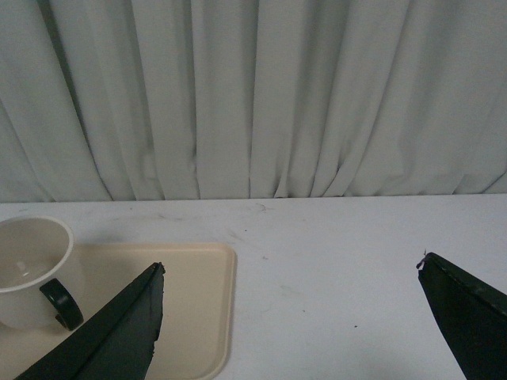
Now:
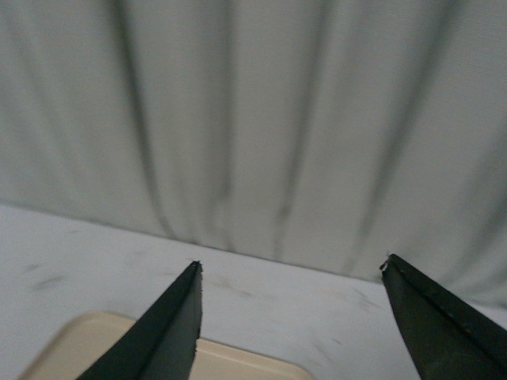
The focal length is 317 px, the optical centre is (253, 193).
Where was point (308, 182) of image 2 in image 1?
[204, 121]
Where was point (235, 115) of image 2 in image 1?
[146, 80]
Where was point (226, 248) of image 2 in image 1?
[158, 196]
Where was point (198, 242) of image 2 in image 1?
[136, 197]
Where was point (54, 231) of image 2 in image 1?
[4, 214]
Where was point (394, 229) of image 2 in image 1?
[265, 145]
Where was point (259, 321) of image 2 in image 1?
[190, 231]
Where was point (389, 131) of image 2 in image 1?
[243, 77]
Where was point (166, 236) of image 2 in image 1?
[108, 197]
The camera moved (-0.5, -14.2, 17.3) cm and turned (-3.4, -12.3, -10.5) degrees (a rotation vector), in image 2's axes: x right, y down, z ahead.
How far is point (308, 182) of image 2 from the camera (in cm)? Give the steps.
Same point in image 1: (204, 121)
Lens distortion: small
With the camera's turn undone = (204, 121) rotated by (3.4, 12.3, 10.5) degrees = (288, 100)
Parallax in y = 100 − 182 = -82 px
Pixels from centre = 100 − 193 = -93 px
Depth = (focal length × move down − pixels from centre × move ahead) / parallax = (317 × (-14.2) − (-93) × 17.3) / (-82) = (-4501.4 − (-1608.9)) / (-82) = -2892.5 / (-82) = 35.3 cm
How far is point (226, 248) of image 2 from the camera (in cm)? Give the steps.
Same point in image 1: (158, 196)
Lens distortion: small
With the camera's turn undone = (158, 196) rotated by (3.4, 12.3, 10.5) degrees = (231, 167)
Parallax in y = 167 − 248 = -81 px
Pixels from centre = 167 − 193 = -26 px
Depth = (focal length × move down − pixels from centre × move ahead) / parallax = (317 × (-14.2) − (-26) × 17.3) / (-81) = (-4501.4 − (-449.8)) / (-81) = -4051.6 / (-81) = 50.0 cm
